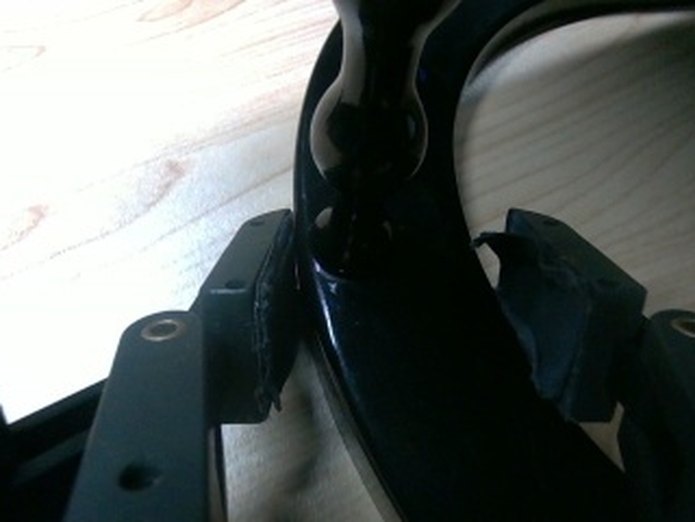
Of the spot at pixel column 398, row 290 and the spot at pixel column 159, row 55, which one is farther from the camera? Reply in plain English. In this photo, of the spot at pixel column 159, row 55 and the spot at pixel column 398, row 290, the more distant one is the spot at pixel column 159, row 55.
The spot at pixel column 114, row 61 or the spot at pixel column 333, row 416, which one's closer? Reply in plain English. Of the two, the spot at pixel column 333, row 416 and the spot at pixel column 114, row 61, the one nearest the camera is the spot at pixel column 333, row 416.
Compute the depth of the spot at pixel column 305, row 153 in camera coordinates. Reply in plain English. In camera coordinates, the spot at pixel column 305, row 153 has a depth of 115 mm.
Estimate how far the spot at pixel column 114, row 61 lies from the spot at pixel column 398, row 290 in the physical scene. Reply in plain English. As the crow flies, the spot at pixel column 398, row 290 to the spot at pixel column 114, row 61 is 109 mm.
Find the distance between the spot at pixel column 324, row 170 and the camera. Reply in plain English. The camera sees the spot at pixel column 324, row 170 at a depth of 83 mm.
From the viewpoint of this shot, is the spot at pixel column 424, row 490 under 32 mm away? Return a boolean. False
